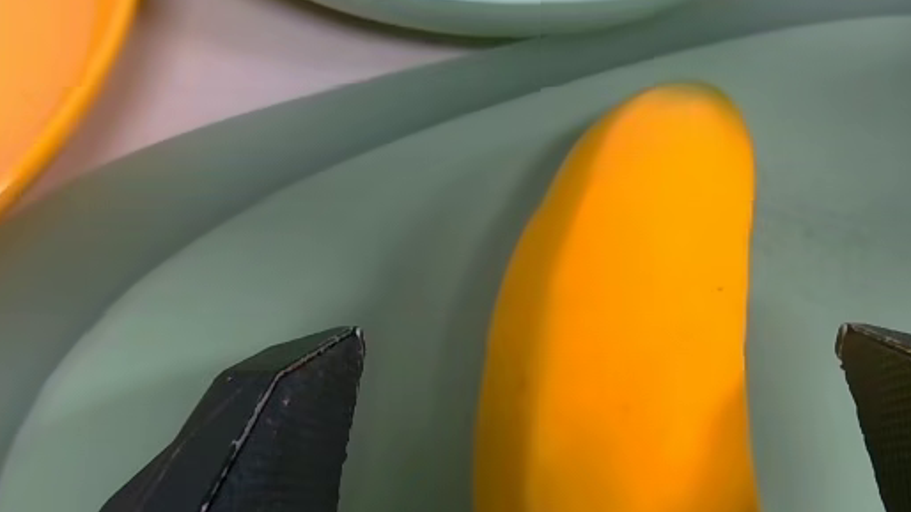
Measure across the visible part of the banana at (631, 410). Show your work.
Physical size ≈ 3.9 cm
Edge pixels: (478, 428), (747, 397)
Apparent size = √((747 − 478)² + (428 − 397)²) = 271 px
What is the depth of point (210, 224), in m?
0.13
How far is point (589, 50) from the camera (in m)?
0.17
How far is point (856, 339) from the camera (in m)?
0.10
